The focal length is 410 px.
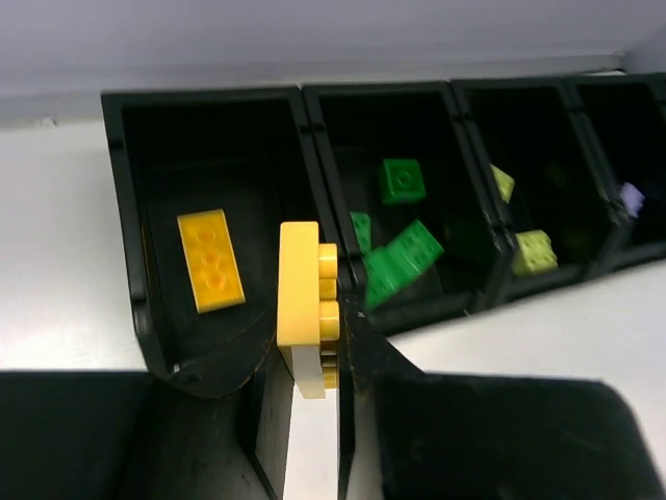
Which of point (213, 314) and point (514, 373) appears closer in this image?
point (213, 314)

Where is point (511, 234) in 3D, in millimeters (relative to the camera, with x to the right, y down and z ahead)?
(128, -15, 285)

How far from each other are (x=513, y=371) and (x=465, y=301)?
0.312 ft

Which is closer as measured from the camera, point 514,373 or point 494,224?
point 494,224

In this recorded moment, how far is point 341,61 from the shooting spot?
377mm

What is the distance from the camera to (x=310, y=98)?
265mm

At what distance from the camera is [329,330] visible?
0.102 meters

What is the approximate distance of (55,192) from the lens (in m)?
0.279

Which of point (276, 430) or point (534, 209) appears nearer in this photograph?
point (276, 430)

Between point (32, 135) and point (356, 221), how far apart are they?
240 millimetres

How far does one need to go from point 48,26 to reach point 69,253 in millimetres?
143

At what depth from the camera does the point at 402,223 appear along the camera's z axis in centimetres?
34.7

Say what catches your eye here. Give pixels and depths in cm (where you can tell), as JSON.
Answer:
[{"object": "flat yellow brick", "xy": [210, 259], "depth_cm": 27.1}, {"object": "lavender brick", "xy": [631, 198]}]

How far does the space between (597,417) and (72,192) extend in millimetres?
326

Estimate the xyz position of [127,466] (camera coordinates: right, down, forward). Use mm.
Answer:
(-17, 18, 35)

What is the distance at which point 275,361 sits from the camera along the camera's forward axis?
0.092m

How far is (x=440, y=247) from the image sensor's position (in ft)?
1.090

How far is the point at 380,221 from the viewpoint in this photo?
34.3 cm
